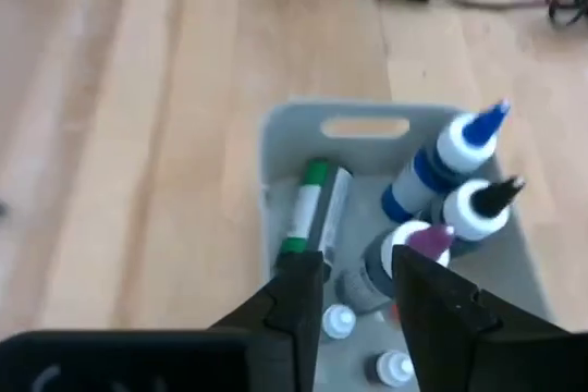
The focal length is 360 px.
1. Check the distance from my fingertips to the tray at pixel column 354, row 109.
11.5cm.
